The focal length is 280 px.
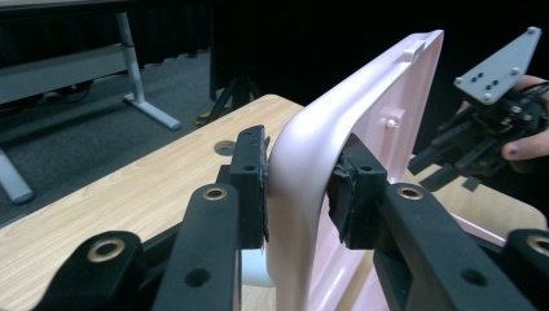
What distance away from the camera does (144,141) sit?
157.7 cm

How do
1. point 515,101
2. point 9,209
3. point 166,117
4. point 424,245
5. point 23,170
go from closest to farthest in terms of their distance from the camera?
point 424,245 → point 515,101 → point 9,209 → point 23,170 → point 166,117

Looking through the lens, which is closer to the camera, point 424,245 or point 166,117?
point 424,245

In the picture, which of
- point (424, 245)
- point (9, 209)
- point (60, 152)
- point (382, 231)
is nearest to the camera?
point (424, 245)

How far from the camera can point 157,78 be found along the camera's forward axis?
2.178 m

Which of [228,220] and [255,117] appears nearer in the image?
[228,220]

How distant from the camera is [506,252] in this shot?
0.061m

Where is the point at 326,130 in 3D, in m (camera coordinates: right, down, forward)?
(0.017, -0.008, 0.091)

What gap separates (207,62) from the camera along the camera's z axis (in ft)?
8.231

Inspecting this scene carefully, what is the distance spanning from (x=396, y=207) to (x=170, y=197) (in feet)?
1.315

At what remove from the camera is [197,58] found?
255.6 cm

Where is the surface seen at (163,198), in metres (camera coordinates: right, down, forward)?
(-0.165, 0.064, 0.418)

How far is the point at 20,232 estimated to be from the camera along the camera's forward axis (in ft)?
1.152

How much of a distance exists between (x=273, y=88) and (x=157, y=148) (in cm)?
71.5

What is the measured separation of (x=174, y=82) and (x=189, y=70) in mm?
249

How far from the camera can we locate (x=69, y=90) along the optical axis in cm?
185.0

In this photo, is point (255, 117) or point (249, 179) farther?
point (255, 117)

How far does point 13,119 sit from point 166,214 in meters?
1.835

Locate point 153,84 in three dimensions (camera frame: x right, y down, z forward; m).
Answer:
(-0.909, -0.531, 2.099)

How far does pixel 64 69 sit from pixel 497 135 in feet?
6.070

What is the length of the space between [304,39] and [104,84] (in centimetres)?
158.6

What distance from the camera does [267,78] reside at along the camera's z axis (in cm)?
146.7

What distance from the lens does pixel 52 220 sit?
36.9cm
